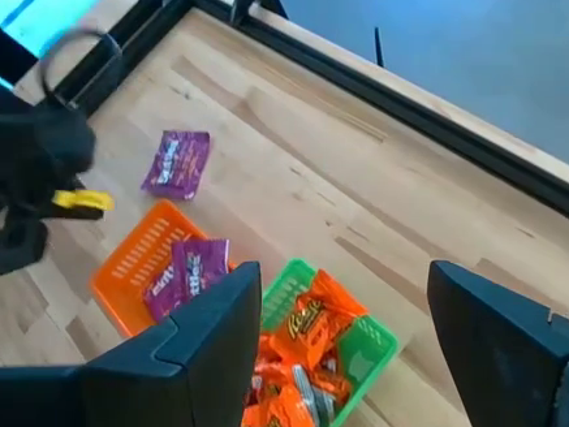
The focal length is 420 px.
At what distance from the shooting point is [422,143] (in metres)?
0.416

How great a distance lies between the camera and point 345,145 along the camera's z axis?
1.469ft

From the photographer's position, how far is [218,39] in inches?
22.63

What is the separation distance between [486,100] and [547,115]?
188mm

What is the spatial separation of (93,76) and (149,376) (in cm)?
66.4

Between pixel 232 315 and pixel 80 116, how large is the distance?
1.209ft

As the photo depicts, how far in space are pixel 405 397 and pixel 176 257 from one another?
9.64 inches

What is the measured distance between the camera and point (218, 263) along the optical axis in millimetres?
384

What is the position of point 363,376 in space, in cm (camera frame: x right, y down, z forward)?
(6.6, 13.4, 34.6)

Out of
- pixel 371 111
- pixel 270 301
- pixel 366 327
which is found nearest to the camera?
pixel 366 327

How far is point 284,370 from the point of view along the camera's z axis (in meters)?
0.323

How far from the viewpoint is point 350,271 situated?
0.399 metres

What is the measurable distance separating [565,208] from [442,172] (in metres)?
0.110

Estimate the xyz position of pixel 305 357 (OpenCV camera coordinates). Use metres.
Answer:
(0.016, 0.109, 0.323)

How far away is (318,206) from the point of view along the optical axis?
435 mm

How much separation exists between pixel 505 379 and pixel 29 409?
69mm

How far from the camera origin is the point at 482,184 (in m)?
0.381

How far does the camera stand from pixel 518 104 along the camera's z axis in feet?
4.220

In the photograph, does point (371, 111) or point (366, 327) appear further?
point (371, 111)

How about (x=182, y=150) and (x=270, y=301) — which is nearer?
(x=270, y=301)

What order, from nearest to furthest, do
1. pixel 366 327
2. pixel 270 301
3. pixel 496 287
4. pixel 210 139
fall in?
pixel 496 287
pixel 366 327
pixel 270 301
pixel 210 139

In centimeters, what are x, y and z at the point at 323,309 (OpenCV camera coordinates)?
(3.2, 7.6, 33.5)
